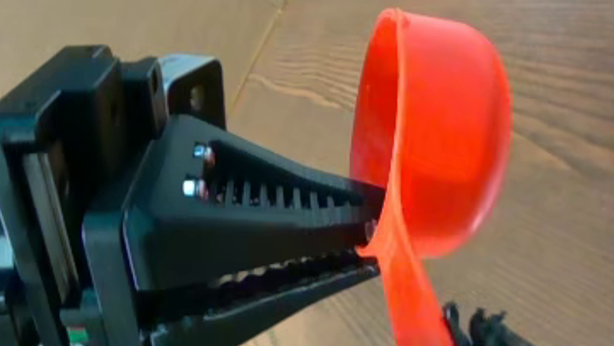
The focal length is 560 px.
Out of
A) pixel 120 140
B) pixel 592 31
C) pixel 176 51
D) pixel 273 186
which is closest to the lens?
pixel 120 140

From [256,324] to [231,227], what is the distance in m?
0.031

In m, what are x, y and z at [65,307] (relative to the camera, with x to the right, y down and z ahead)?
(-0.058, 0.032, 0.128)

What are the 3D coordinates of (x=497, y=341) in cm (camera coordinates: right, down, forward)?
(2.8, 2.5, 8.3)

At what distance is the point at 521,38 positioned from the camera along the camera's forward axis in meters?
0.442

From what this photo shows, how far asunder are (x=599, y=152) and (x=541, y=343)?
4.79 inches

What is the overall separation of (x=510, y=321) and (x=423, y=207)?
262 millimetres

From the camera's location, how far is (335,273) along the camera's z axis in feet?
0.497

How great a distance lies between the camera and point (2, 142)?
10.9 centimetres

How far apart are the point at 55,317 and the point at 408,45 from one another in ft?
0.347

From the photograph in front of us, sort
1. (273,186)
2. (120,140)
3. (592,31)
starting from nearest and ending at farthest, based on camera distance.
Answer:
(120,140) → (273,186) → (592,31)

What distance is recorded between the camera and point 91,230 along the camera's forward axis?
0.118 m

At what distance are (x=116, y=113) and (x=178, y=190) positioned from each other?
2.9cm

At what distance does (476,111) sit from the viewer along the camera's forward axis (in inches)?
4.99

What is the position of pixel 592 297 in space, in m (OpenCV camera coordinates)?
(0.160, 0.070, 0.319)

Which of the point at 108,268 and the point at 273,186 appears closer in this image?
the point at 108,268

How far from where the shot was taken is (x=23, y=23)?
70.3cm

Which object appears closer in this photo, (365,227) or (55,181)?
(55,181)

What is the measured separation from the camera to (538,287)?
34.7 cm

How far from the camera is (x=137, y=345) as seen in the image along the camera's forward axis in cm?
13.1

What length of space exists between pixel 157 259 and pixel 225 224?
0.018m

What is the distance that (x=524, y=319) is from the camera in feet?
1.134

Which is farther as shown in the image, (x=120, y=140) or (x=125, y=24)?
(x=125, y=24)
